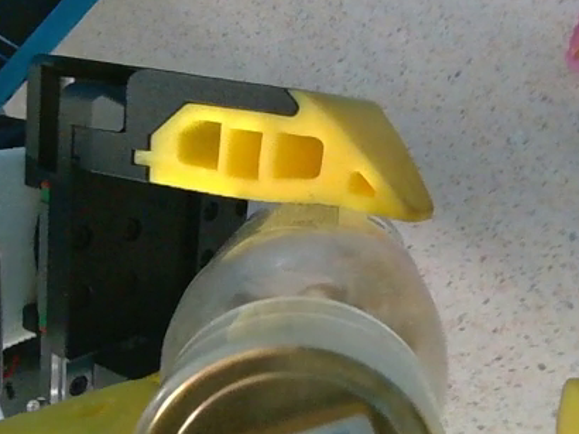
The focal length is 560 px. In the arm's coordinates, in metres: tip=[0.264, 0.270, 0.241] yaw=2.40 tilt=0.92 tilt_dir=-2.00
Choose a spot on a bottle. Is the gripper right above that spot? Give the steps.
Bottle: at (290, 423)
Where the gripper would land: (361, 407)
Gap right in the image ≈ 0.003 m
Gap up in the image ≈ -0.003 m
Image right, in the arm's axes = (cos(yaw), sin(yaw)) = (cos(2.40), sin(2.40)) = (-0.737, 0.675)
Image up, in the arm's axes = (-sin(yaw), cos(yaw)) = (-0.675, -0.737)
Move = gap right × image right + gap up × image up = 0.003 × (-0.737, 0.675) + (-0.003) × (-0.675, -0.737) = (0.000, 0.004) m
Target = tip + move = (0.264, 0.270) + (0.000, 0.004) = (0.264, 0.274) m
Distance to move = √(0.000² + 0.004²) = 0.004 m
Lined up (within 0.02 m)? 0.004 < 0.02, so yes
